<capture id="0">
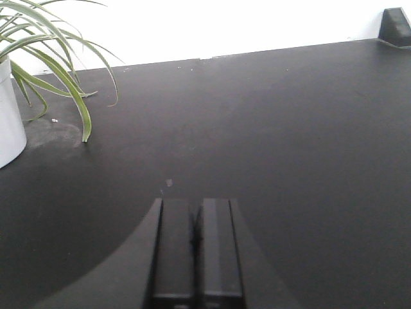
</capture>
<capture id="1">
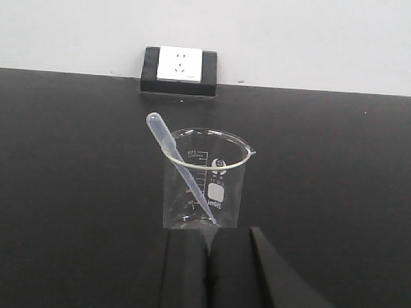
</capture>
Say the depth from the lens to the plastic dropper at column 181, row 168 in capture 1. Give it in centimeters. 30.0 cm
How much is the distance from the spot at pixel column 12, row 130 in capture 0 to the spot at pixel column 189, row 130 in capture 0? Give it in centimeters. 25.4 cm
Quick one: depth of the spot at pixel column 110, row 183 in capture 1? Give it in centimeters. 44.5 cm
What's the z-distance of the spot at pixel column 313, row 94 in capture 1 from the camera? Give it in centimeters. 81.9 cm
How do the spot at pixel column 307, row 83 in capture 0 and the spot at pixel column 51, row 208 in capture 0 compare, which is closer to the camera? the spot at pixel column 51, row 208 in capture 0
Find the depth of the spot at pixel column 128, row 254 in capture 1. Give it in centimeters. 33.9 cm
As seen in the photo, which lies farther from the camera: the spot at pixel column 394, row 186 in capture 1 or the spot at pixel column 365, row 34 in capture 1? the spot at pixel column 365, row 34 in capture 1
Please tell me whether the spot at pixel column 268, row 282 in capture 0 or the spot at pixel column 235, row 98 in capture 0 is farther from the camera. the spot at pixel column 235, row 98 in capture 0
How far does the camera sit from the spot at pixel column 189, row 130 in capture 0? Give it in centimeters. 49.2 cm
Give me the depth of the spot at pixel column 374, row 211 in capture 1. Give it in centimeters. 42.9 cm
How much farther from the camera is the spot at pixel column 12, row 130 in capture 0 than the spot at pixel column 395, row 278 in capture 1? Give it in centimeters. 12.2 cm
